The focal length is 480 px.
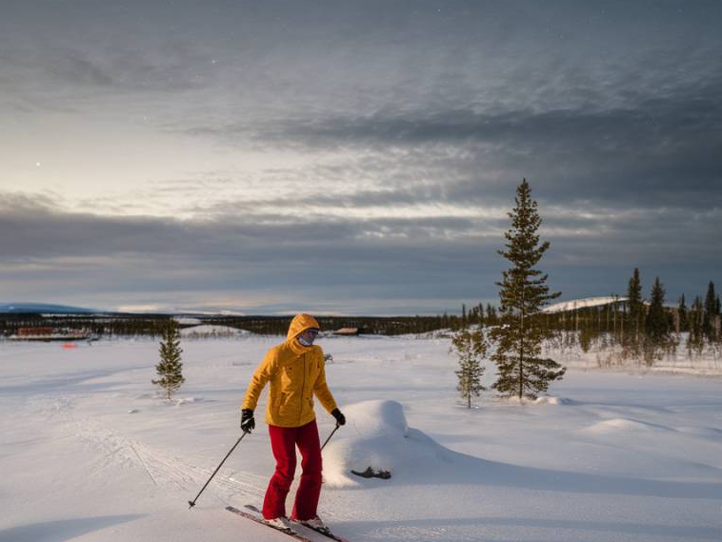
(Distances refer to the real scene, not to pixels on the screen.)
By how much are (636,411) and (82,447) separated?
1472cm

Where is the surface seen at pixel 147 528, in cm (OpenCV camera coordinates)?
(-230, 277, 498)

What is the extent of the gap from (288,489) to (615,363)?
32.0m

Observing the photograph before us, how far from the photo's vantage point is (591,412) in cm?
1380

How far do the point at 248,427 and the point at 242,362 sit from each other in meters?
28.8

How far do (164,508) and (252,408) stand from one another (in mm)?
1906

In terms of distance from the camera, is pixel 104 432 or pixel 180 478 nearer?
pixel 180 478

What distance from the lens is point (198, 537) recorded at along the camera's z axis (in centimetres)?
467

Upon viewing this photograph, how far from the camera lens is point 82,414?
45.9ft

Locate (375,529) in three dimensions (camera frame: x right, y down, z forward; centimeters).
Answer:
(16, 277, 502)

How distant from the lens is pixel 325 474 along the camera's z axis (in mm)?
6459

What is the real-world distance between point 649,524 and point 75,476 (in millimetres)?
8133

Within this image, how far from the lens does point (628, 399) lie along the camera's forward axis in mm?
16879

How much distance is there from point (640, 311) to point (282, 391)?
208 feet

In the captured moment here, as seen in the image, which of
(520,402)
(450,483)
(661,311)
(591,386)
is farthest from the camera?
(661,311)

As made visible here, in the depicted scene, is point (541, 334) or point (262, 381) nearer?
point (262, 381)

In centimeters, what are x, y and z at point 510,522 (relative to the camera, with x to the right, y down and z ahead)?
(163, 277, 520)

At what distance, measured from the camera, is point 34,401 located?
1708cm

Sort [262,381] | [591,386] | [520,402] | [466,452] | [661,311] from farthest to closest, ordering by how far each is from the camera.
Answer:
[661,311], [591,386], [520,402], [466,452], [262,381]

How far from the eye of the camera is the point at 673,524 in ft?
17.2

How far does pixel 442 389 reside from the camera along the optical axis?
64.4 feet

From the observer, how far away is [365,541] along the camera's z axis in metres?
4.70

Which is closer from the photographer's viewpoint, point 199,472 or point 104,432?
point 199,472
